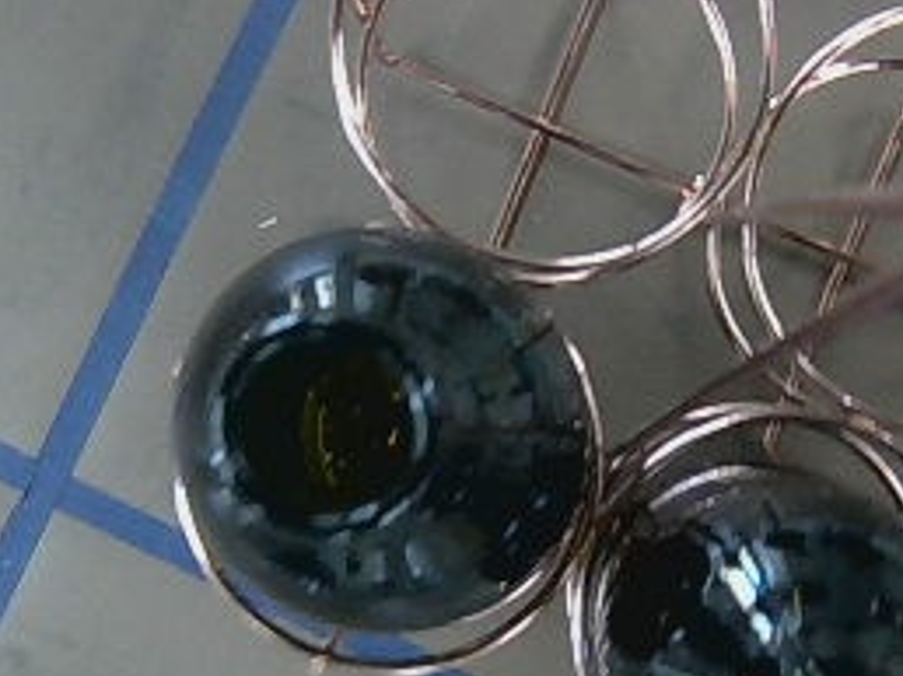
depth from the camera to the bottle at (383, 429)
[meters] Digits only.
0.262
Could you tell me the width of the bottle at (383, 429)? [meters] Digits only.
0.071
